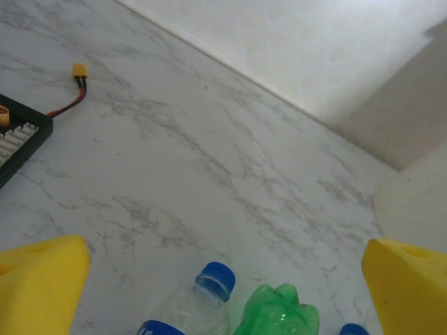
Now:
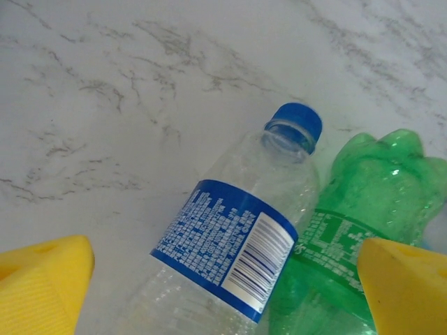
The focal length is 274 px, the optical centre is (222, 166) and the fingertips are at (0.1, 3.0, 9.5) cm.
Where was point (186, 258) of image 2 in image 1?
out of view
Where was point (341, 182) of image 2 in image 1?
[248, 323]
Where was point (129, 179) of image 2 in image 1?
[87, 319]
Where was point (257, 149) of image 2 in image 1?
[188, 297]
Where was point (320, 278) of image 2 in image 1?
out of view
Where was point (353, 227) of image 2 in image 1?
out of view
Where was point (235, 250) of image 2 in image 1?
out of view
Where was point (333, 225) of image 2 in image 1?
out of view
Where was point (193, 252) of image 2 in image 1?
out of view
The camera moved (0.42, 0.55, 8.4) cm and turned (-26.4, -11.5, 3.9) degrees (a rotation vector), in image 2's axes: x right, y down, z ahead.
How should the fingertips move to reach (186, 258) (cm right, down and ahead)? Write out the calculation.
Same point in image 1: out of view, so can't triangulate
Depth ≈ 10.5 cm
Right of the camera = (x - centre x) × depth / focal length = (186 - 222) × 10.5 / 274 = -1.4 cm
Down from the camera = (y - centre y) × depth / focal length = (258 - 166) × 10.5 / 274 = 3.5 cm
From the fingertips = (right, down, depth) - fingertips = (-1.4, 3.5, 10.5) - (0.1, 3.0, 9.5) = (-1.5, 0.5, 1.0) cm
Is that point where the fingertips would close? maybe
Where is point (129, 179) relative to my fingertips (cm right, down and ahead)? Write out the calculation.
Same point in image 1: (87, 319)
Lens distortion: small
Corrected for the turn = (87, 319) rotated by (26.4, 11.5, -3.9) degrees = (167, 180)
Parallax in x = 167 - 129 = 38 px
Pixels from centre = 167 - 222 = -55 px
Depth = (focal length × move right - pixels from centre × move ahead) / parallax = (274 × 0.42 - (-55) × 8.4) / 38 = (115.08 - (-462)) / 38 = 577.08 / 38 = 15.2 cm
Right of the camera = (x - centre x) × depth / focal length = (129 - 222) × 15.2 / 274 = -5.2 cm
Down from the camera = (y - centre y) × depth / focal length = (179 - 166) × 15.2 / 274 = 0.7 cm
From the fingertips = (right, down, depth) - fingertips = (-5.2, 0.7, 15.2) - (0.1, 3.0, 9.5) = (-5.3, -2.3, 5.7) cm
Is that point where the fingertips would close? no
